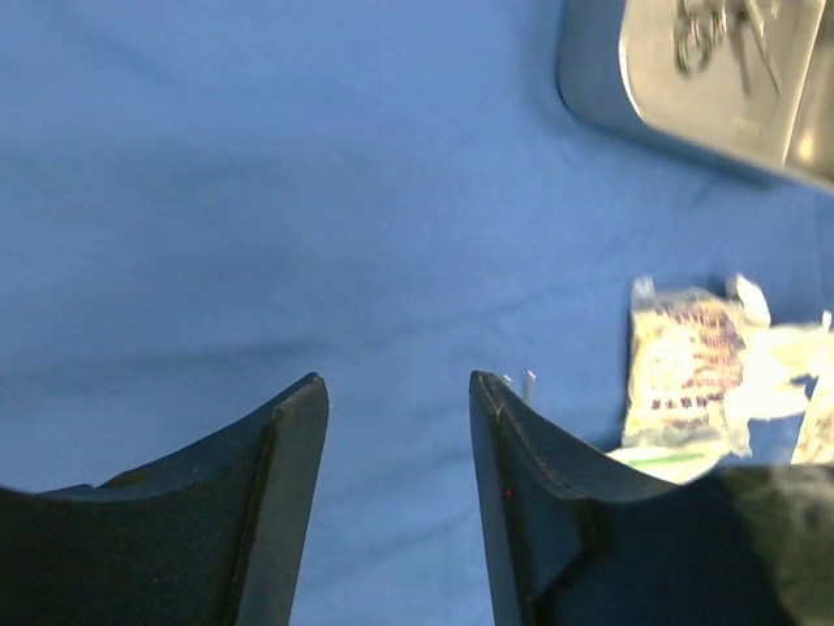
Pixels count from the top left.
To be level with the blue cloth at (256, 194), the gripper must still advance 70 millimetres.
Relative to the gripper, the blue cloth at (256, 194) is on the left.
